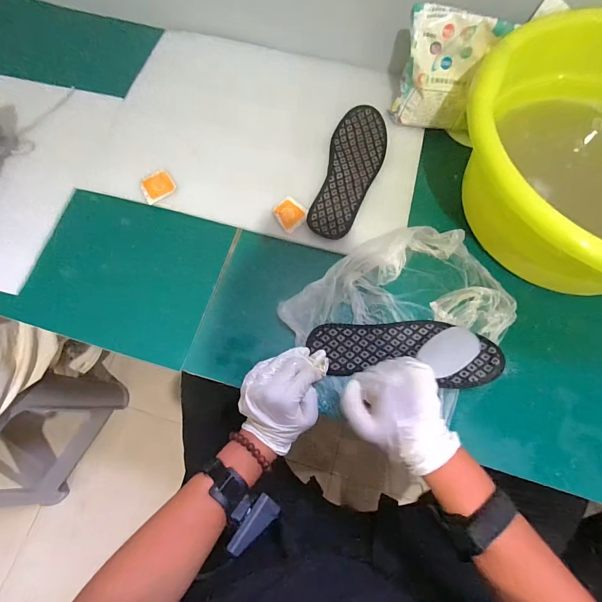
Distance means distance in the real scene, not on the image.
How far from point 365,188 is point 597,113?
355mm

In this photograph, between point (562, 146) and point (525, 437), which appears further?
point (562, 146)

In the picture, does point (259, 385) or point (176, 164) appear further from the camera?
point (176, 164)

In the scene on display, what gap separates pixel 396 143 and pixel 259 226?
0.262m

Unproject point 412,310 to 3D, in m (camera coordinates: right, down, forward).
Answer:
(0.157, 0.013, 0.491)

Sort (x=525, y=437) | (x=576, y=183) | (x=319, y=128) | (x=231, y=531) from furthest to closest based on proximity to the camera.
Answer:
(x=319, y=128)
(x=576, y=183)
(x=525, y=437)
(x=231, y=531)

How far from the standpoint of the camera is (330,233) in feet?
1.701

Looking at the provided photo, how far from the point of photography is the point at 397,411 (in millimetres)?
349

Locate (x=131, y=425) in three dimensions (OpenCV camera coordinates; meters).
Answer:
(-0.563, 0.414, 1.159)

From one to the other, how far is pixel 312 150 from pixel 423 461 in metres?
0.467

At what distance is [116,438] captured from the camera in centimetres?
114.0

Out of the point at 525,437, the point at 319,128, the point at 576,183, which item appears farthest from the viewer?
the point at 319,128

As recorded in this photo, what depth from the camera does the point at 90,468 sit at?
1.102 m

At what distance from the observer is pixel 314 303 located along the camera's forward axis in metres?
0.469

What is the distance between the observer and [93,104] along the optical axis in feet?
1.974

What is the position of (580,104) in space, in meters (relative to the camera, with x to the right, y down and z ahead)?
(0.419, -0.295, 0.524)

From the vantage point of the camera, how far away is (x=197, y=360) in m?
0.461

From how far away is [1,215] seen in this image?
52.8cm

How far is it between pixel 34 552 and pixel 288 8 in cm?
150.8

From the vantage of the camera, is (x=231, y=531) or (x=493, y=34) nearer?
(x=231, y=531)

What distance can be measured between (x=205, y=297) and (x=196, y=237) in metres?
0.096

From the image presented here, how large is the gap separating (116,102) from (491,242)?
65.2 cm

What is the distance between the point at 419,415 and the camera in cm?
36.1
